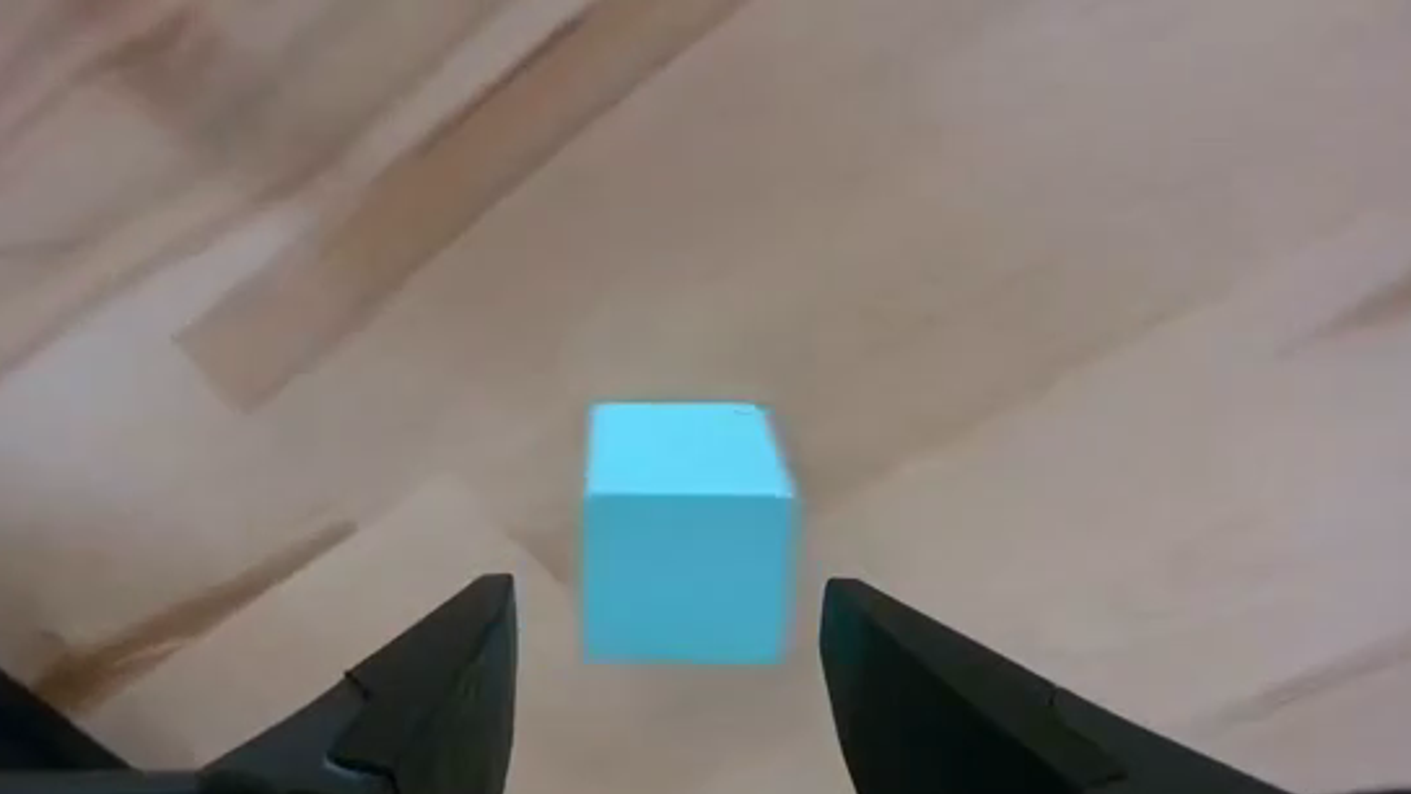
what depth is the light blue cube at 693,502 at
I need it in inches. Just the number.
4.5

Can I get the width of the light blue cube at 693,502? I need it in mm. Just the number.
29

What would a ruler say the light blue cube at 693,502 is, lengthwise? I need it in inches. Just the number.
1.6

